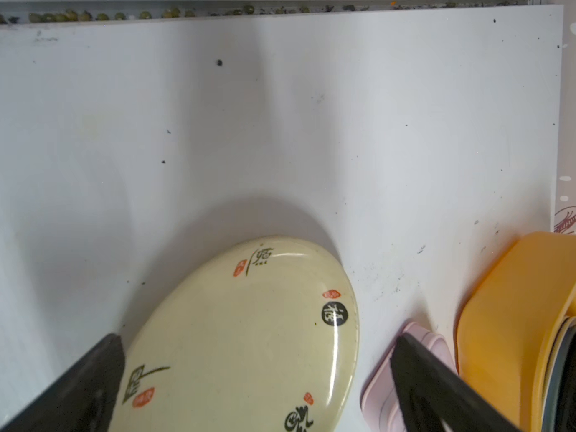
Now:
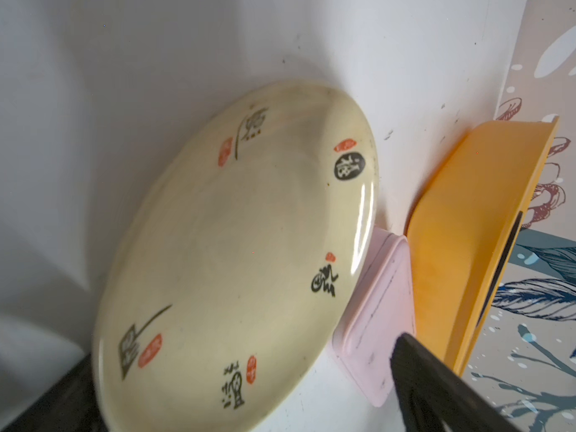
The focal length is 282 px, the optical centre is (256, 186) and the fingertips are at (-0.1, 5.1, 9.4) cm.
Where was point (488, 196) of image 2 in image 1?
[527, 308]
